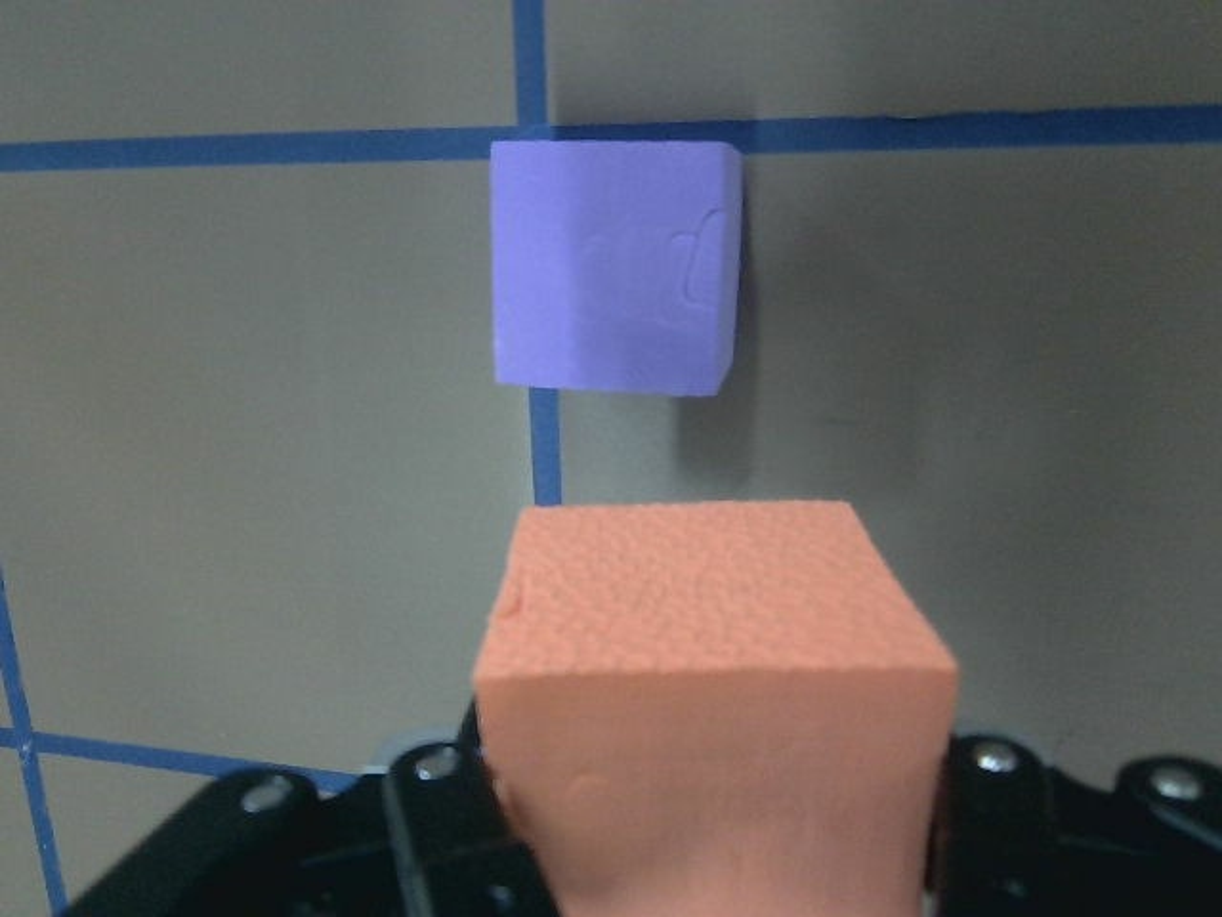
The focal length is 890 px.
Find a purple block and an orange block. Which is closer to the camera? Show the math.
Purple block: at (613, 234), depth ≈ 21.6 cm
Orange block: at (715, 688), depth ≈ 10.9 cm
Compare the depths: 10.9 < 21.6
Closer to the camera: orange block
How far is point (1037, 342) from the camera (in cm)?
26.1
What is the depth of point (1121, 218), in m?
0.249
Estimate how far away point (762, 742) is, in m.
0.110
